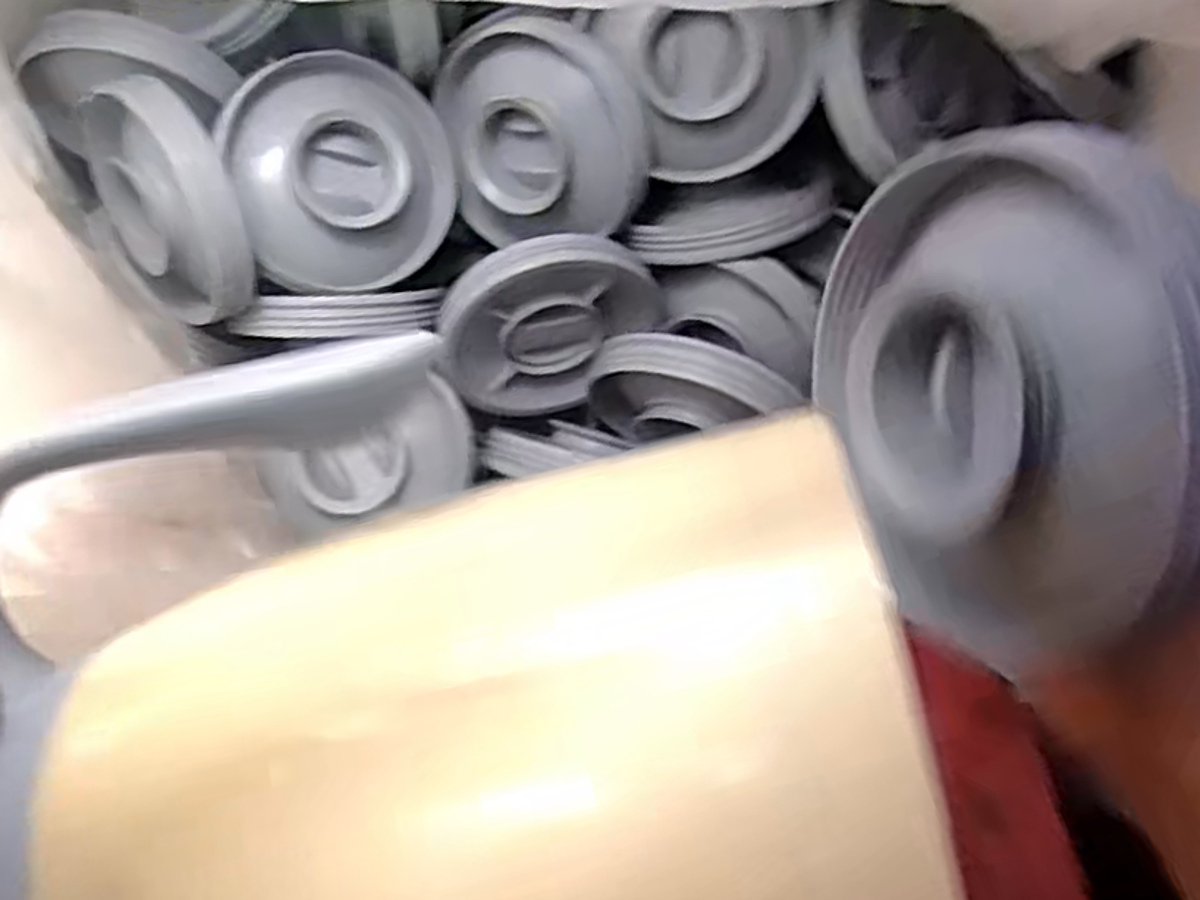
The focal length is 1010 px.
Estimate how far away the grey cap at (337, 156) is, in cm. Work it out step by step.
Endpoints: (337, 51), (337, 294)
True size ≈ 14.2 cm
Size in pixels = 294 - 51 = 243 px
Depth = focal length · true size / size in pixels = 1010 · 14.2 / 243 = 59.0 cm
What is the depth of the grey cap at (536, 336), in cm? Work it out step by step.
Endpoints: (437, 322), (658, 322)
True size ≈ 13.4 cm
Size in pixels = 658 - 437 = 221 px
Depth = focal length · true size / size in pixels = 1010 · 13.4 / 221 = 61.2 cm
